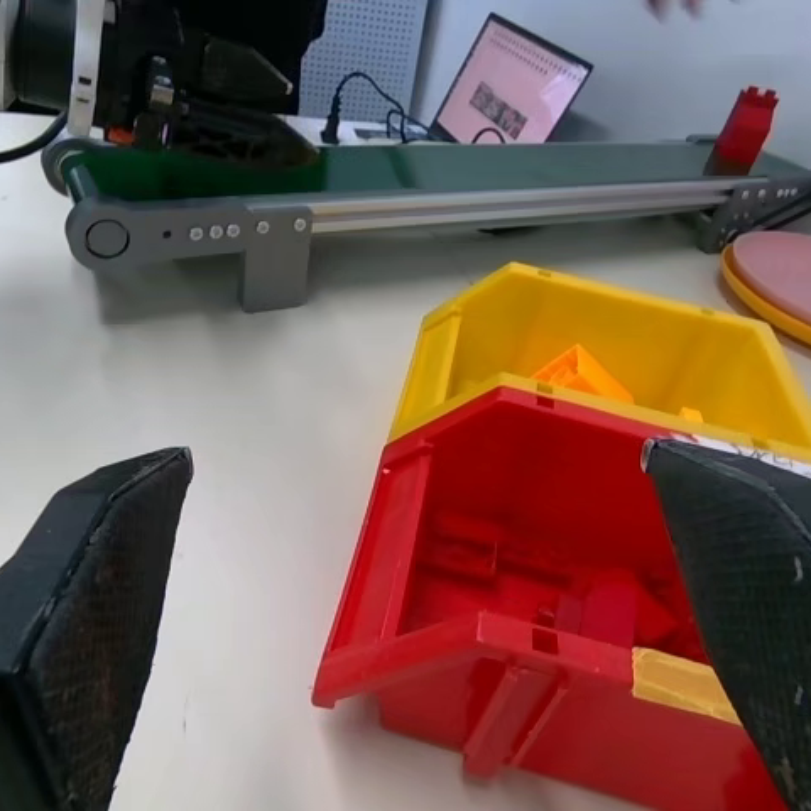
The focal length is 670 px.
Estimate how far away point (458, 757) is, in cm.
21.1
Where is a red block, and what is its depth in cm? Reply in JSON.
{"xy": [514, 570], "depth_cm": 26.8}
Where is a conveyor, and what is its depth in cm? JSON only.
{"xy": [146, 206], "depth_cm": 34.4}
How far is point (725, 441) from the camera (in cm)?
24.9
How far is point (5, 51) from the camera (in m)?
0.27
